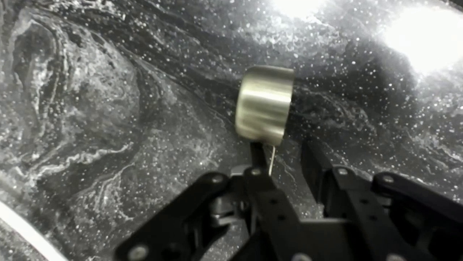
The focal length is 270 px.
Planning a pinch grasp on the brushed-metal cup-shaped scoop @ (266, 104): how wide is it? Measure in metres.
0.026 m
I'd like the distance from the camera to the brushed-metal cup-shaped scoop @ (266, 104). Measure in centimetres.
13.1 cm
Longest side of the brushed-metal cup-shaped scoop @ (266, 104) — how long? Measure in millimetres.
40 mm
